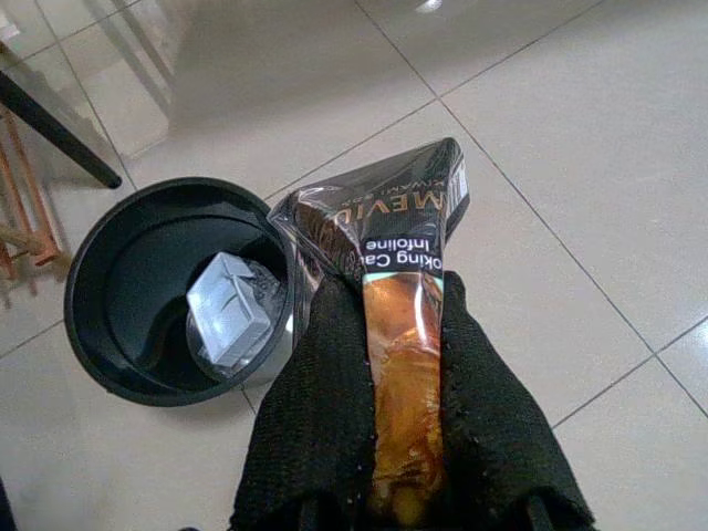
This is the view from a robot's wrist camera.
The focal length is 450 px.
### Which sits in front relative to the camera, the brown snack wrapper at column 389, row 266 or the point at column 568, row 132?
A: the point at column 568, row 132
B: the brown snack wrapper at column 389, row 266
B: the brown snack wrapper at column 389, row 266

### What's the distance from my viewpoint to the point at column 280, row 173?
A: 50 cm
B: 118 cm
C: 32 cm
D: 77 cm
D: 77 cm

### Going by depth from the camera, is the point at column 219, row 111 the nearer one relative to the black rubbish bin at column 116, row 253?
A: No
B: Yes
A: No

### Estimate how far from the lens the point at column 416, row 315 is.
A: 3 cm
B: 7 cm
C: 14 cm
B: 7 cm

### How far off is the point at column 691, row 426 from whoever took this picture?
A: 60 cm
B: 95 cm
C: 38 cm
D: 149 cm
A: 60 cm

### How far off is the point at column 611, row 408 from whoever took this picture?
A: 28 cm
B: 62 cm
C: 41 cm
B: 62 cm

### Give me the depth of the point at column 455, row 56.
A: 53 cm
B: 80 cm
C: 120 cm
D: 35 cm
B: 80 cm

